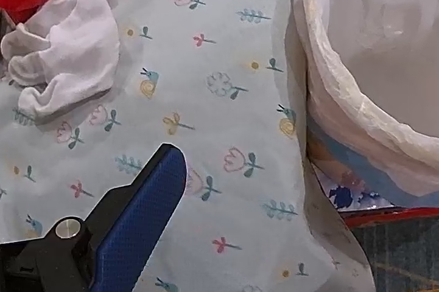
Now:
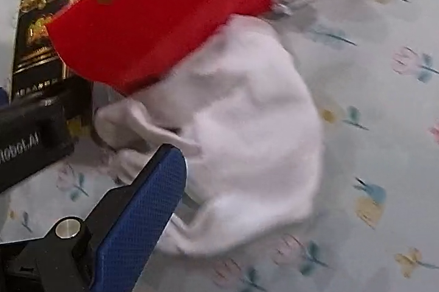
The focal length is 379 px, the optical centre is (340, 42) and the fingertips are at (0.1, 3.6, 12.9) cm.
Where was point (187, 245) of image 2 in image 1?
[39, 108]
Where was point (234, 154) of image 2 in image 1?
[67, 44]
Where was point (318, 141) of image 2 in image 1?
[115, 38]
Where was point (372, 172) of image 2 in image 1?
[152, 64]
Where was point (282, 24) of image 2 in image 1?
out of view
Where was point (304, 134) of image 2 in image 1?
[105, 32]
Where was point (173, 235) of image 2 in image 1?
[32, 100]
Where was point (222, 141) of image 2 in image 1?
[61, 38]
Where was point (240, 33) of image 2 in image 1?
out of view
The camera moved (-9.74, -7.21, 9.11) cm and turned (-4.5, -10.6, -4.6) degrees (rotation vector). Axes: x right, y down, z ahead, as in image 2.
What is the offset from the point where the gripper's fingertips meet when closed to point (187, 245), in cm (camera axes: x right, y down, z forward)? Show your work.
Same point in image 1: (39, 108)
Lens distortion: too large to triangulate
Depth by eye ≈ 13.2 cm
Right of the camera ≈ -6.4 cm
Down from the camera ≈ 8.5 cm
From the fingertips = (right, down, depth) - fingertips = (-6.4, 8.5, 13.2) - (0.1, 3.6, 12.9) = (-6.5, 4.9, 0.3) cm
Between the fingers? no
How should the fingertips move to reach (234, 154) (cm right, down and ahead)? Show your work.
Same point in image 1: (67, 44)
Lens distortion: too large to triangulate
Depth by eye ≈ 14.0 cm
Right of the camera ≈ -4.1 cm
Down from the camera ≈ 4.4 cm
From the fingertips = (right, down, depth) - fingertips = (-4.1, 4.4, 14.0) - (0.1, 3.6, 12.9) = (-4.2, 0.8, 1.1) cm
Between the fingers? maybe
